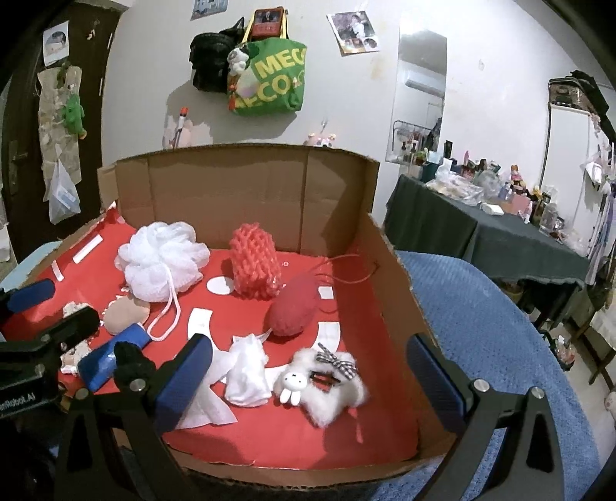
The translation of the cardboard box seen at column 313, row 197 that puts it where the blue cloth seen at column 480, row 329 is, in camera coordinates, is 19.0 centimetres to the right, 15.2 centimetres down and 5.6 centimetres back.
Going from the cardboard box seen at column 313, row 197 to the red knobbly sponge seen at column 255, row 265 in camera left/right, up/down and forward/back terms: 5.3 centimetres to the left, 7.9 centimetres down and 5.7 centimetres back.
